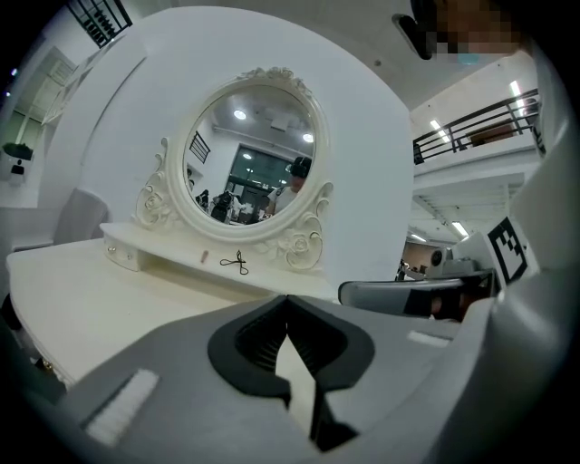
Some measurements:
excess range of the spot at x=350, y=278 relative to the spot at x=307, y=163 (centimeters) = 7.9
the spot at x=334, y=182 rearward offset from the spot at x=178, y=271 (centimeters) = 13.7
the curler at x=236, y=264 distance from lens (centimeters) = 35.8
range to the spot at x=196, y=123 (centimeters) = 36.5
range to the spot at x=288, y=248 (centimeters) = 42.5
